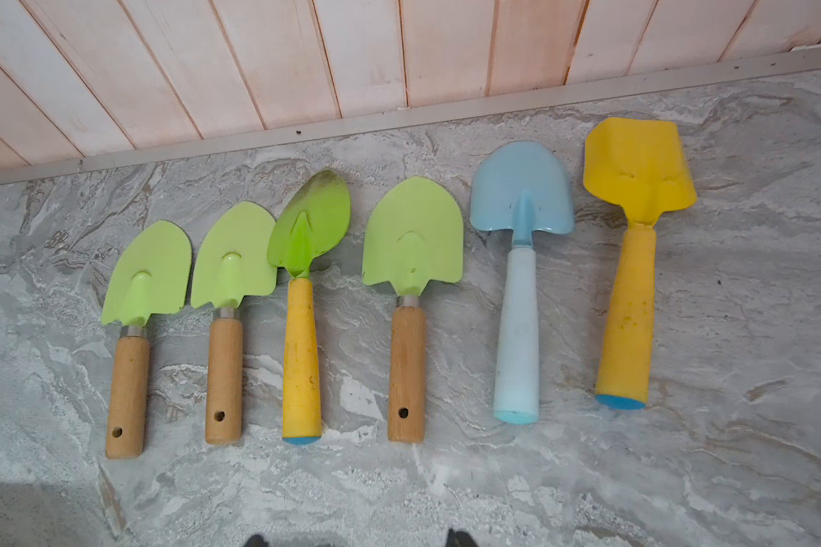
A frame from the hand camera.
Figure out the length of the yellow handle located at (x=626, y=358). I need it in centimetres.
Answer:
10.6 cm
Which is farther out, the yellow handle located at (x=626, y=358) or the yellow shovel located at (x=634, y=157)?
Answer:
the yellow shovel
